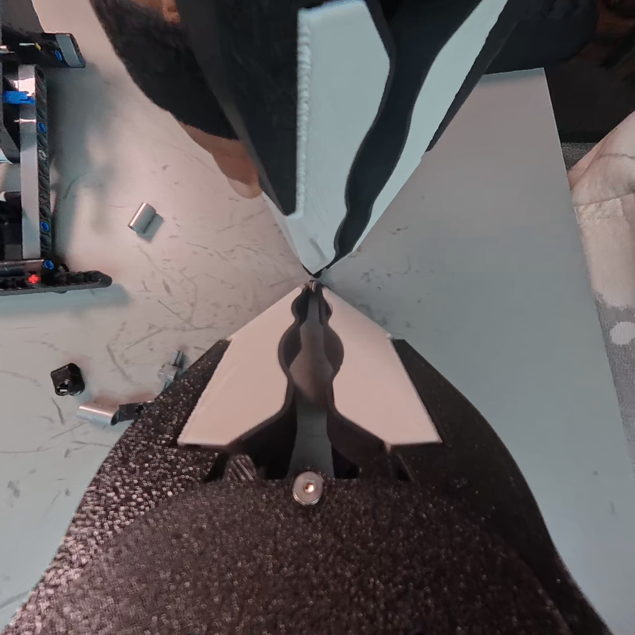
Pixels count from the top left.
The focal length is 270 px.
**How far does the camera sit from the spot at pixel column 52, row 438?**
5 in.

**Could you estimate how far the spot at pixel column 131, row 187 is from the camera?**
6 in.

**Which of the two, the spot at pixel column 180, row 466 or the spot at pixel column 245, row 254, is further from the camera?**
The spot at pixel column 245, row 254.

